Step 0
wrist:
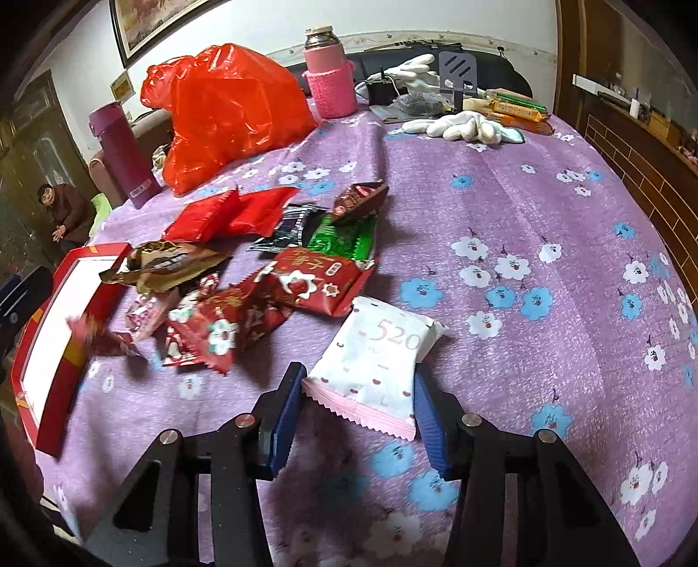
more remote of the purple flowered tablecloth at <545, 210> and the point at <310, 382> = the purple flowered tablecloth at <545, 210>
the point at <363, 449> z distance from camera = 10.9 centimetres
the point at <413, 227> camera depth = 19.2 centimetres
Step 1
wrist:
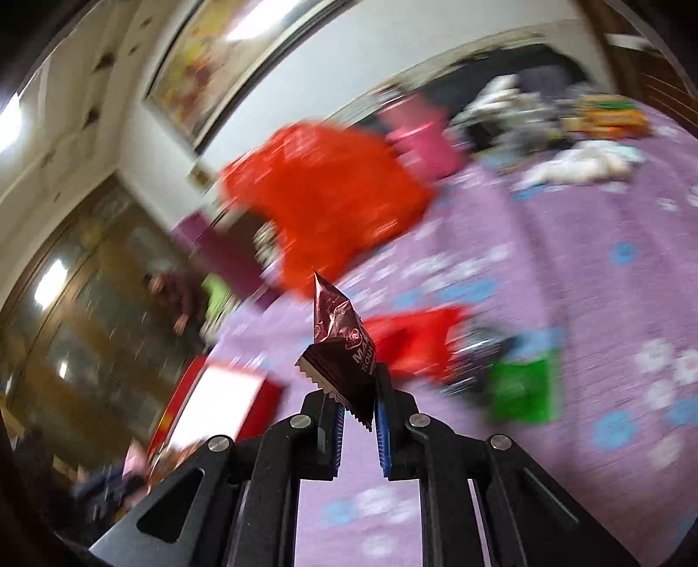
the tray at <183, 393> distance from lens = 39.0 centimetres
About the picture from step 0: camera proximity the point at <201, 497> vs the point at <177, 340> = the point at <201, 497>
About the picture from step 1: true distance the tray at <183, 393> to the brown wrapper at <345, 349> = 44.7 centimetres
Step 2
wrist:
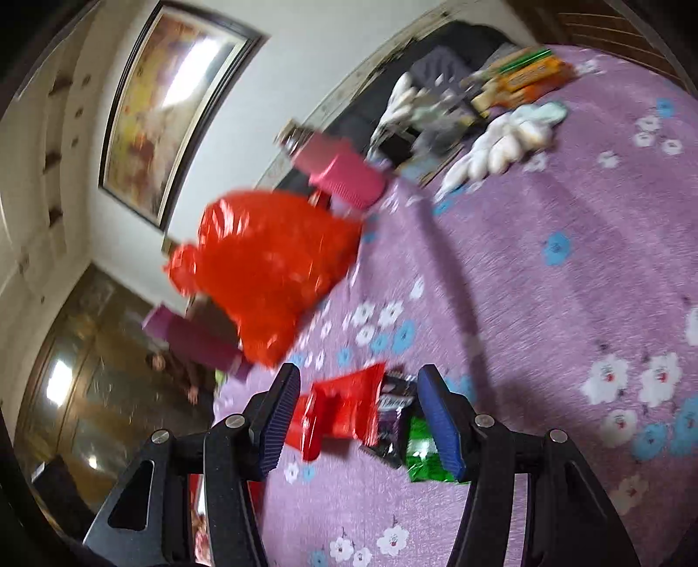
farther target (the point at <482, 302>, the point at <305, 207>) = the point at <305, 207>
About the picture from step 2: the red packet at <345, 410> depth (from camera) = 19.0 centimetres
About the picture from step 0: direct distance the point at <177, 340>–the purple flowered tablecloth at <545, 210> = 30.0 centimetres
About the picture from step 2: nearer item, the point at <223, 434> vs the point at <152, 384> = the point at <223, 434>
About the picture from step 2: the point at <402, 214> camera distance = 29.9 centimetres
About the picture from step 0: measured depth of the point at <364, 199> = 15.7 centimetres
